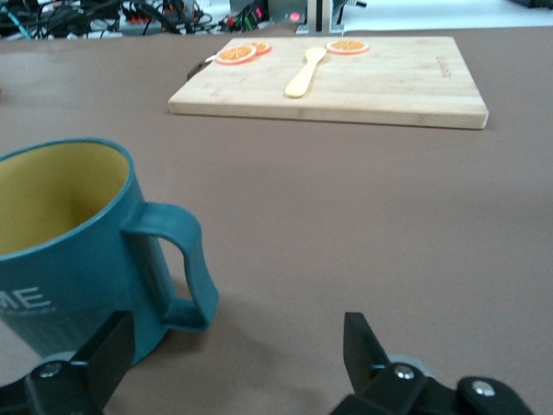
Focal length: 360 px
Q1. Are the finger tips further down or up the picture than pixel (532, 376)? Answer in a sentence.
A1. In the picture, the finger tips appear further up.

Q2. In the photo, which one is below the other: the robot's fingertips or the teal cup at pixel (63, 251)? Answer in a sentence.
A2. The robot's fingertips appear below the teal cup at pixel (63, 251) in the photo.

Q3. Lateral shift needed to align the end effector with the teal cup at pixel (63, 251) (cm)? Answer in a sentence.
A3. Lining my fingers up with the teal cup at pixel (63, 251) takes a sideways move of 6.0 cm left.

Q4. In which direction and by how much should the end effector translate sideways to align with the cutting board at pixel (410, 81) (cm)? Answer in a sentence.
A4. The lateral offset of the cutting board at pixel (410, 81) from the gripper fingertips is 17.6 cm right.

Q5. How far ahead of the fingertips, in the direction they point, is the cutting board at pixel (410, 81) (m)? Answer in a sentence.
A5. Projected onto the approach axis, the distance from the fingertips to the cutting board at pixel (410, 81) comes to 0.246 m.

